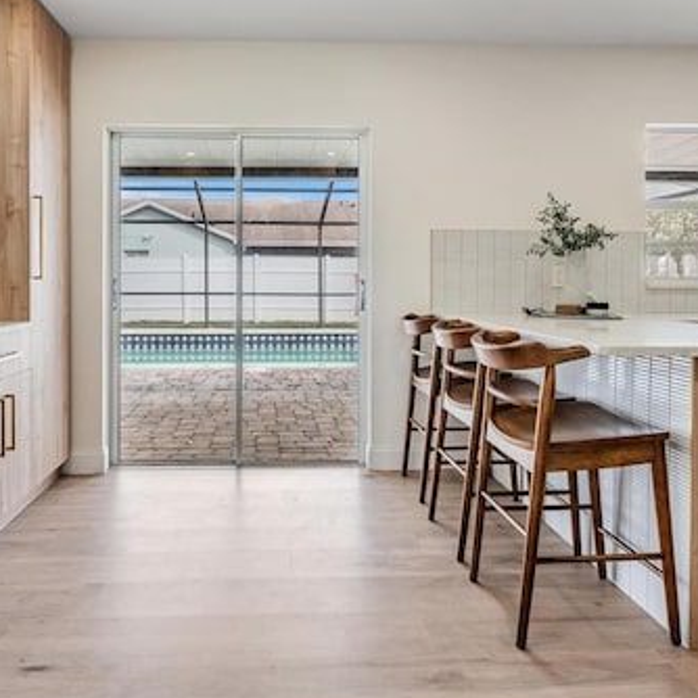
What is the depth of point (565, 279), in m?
3.74
